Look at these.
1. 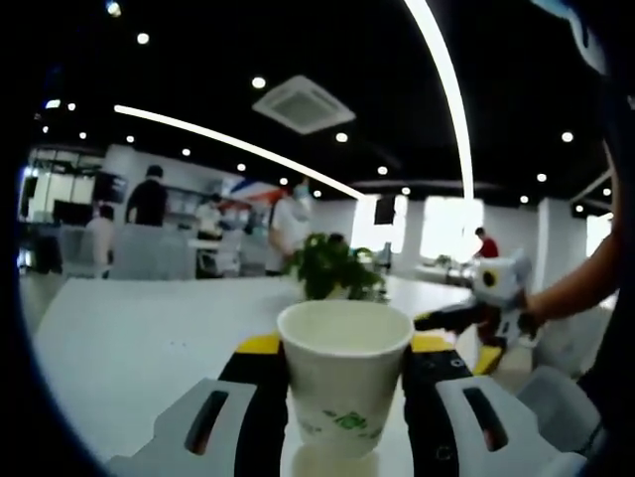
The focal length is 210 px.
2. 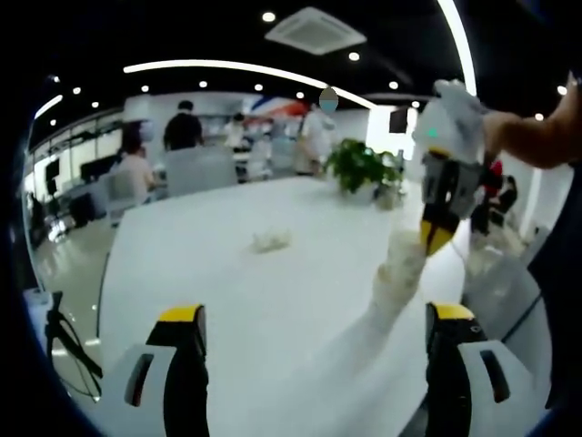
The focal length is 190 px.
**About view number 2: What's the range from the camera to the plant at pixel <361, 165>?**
2.6 feet

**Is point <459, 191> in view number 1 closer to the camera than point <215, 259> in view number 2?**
no

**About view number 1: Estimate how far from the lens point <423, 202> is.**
17.9 feet

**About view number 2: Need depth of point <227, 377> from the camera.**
0.6 feet

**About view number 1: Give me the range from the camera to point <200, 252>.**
7.6 feet

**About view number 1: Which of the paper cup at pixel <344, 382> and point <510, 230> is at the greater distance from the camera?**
point <510, 230>

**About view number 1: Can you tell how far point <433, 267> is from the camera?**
12.7 feet

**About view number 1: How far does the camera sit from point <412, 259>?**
18.0 feet

